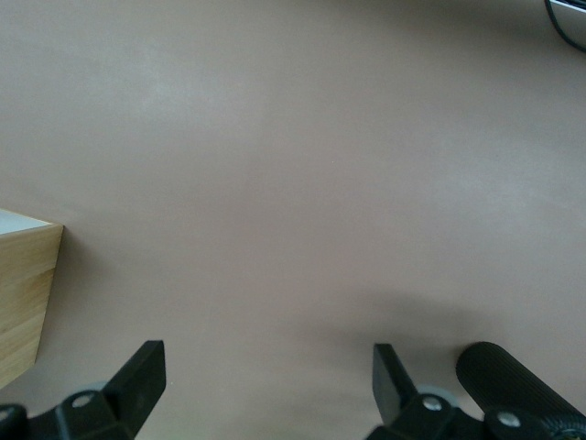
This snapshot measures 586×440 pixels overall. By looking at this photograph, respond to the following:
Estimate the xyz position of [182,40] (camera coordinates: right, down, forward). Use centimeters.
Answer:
(-17.2, -27.6, 53.7)

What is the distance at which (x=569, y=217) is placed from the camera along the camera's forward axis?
57.4cm

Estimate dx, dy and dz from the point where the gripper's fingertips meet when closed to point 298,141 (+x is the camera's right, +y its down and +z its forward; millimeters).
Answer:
(17, -185, 394)

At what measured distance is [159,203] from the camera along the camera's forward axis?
57.2 centimetres

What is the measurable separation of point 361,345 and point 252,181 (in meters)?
0.331

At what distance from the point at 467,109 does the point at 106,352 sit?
720mm

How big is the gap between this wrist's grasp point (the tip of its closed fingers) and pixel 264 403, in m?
0.526

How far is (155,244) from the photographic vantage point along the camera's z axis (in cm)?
58.1

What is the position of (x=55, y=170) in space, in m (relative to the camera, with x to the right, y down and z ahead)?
(-0.385, -0.081, 0.564)

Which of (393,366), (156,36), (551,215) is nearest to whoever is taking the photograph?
(393,366)

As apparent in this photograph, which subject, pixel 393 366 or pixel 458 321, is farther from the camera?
pixel 458 321

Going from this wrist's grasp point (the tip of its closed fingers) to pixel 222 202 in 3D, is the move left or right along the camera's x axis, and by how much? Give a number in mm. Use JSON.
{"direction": "left", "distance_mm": 107}

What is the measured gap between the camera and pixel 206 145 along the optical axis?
1.834ft

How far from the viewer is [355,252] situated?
1.909ft

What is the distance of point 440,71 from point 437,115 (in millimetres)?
68

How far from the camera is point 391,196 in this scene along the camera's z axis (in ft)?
1.868

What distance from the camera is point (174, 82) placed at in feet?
1.791

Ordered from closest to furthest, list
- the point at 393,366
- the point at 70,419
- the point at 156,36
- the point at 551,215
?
the point at 70,419, the point at 393,366, the point at 156,36, the point at 551,215

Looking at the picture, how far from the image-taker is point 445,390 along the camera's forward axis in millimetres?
614

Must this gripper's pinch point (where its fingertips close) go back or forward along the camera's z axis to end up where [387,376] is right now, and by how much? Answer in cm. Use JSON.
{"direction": "back", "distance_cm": 3.7}

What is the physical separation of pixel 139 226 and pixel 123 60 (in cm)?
25.9

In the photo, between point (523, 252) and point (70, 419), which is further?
point (523, 252)

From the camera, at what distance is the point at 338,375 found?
2.005ft

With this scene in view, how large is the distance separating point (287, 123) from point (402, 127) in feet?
0.594

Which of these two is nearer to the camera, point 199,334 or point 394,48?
point 394,48

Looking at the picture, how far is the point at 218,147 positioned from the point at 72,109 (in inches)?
9.28

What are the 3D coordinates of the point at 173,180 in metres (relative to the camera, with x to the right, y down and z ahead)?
(-0.195, -0.066, 0.567)
